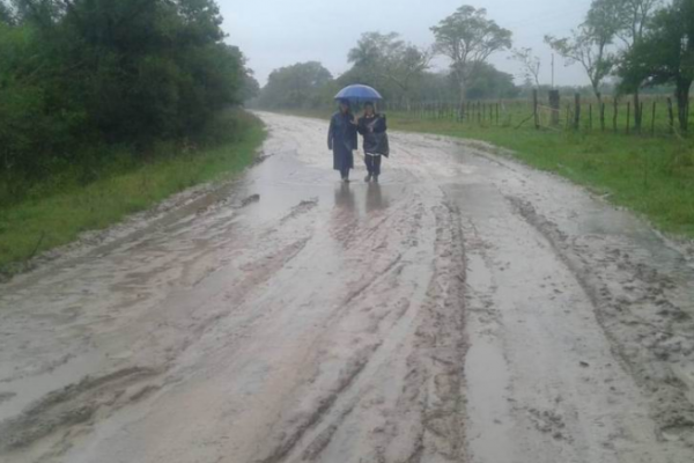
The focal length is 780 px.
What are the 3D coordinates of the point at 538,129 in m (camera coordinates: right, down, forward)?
(8.53, -4.56, 34.84)

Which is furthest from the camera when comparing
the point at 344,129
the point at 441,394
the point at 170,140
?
the point at 170,140

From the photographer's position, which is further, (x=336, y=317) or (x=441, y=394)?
(x=336, y=317)

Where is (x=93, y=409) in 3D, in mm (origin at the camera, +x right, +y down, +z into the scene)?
(-1620, 1133, 4992)

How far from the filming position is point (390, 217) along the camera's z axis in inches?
482

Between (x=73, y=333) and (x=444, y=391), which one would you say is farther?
(x=73, y=333)

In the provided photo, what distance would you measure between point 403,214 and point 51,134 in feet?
39.0

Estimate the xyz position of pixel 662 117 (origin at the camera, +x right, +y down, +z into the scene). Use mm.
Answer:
(12956, -4683, 32156)

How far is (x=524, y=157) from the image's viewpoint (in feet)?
73.4

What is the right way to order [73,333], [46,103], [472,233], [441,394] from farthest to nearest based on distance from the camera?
[46,103], [472,233], [73,333], [441,394]

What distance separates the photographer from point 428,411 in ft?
16.1

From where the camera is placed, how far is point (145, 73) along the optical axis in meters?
22.9

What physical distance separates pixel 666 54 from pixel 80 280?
2351 centimetres

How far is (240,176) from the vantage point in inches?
758

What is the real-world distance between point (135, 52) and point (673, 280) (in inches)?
777

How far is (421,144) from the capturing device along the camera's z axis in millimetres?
30312

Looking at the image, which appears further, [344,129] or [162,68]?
[162,68]

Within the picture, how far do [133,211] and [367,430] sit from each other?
9772mm

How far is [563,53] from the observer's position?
59.7m

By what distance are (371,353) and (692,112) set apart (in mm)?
30173

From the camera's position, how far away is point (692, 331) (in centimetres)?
639

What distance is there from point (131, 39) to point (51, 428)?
20.8 meters

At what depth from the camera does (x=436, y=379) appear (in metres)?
5.45
